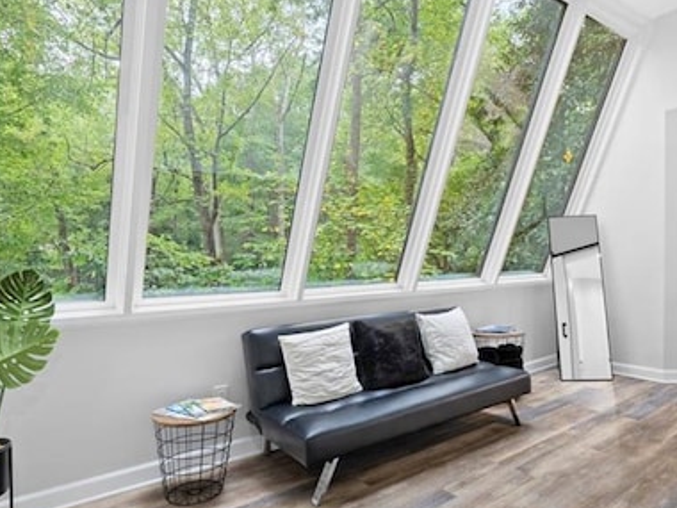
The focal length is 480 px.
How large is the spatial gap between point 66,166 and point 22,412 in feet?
3.95

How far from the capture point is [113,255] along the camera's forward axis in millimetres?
2714

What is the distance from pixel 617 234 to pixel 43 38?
4.72 meters

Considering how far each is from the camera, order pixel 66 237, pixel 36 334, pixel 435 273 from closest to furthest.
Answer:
1. pixel 36 334
2. pixel 66 237
3. pixel 435 273

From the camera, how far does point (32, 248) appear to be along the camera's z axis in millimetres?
2532

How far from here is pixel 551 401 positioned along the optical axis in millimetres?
3783

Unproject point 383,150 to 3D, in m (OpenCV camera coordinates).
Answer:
(0.34, -0.73, 3.44)

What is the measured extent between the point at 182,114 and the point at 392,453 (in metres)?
2.32

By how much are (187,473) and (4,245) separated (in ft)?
4.98

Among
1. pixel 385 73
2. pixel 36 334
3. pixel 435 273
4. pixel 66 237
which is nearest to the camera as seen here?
pixel 36 334

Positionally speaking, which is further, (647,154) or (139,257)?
(647,154)

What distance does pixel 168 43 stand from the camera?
8.34ft

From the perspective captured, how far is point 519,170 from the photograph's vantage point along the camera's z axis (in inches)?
164

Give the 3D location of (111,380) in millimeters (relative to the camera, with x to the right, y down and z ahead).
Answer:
(-1191, 675, 2669)

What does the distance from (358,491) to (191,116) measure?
2.19m

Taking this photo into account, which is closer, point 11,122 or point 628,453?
point 11,122

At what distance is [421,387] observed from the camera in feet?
10.1

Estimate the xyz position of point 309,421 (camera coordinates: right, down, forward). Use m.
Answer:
(-0.14, 0.88, 2.54)

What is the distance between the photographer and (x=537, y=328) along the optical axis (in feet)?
15.8

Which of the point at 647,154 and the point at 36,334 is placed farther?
the point at 647,154

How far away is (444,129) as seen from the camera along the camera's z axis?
3.53 metres

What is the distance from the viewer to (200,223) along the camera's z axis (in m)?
2.93

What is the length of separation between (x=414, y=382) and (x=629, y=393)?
2.10 meters
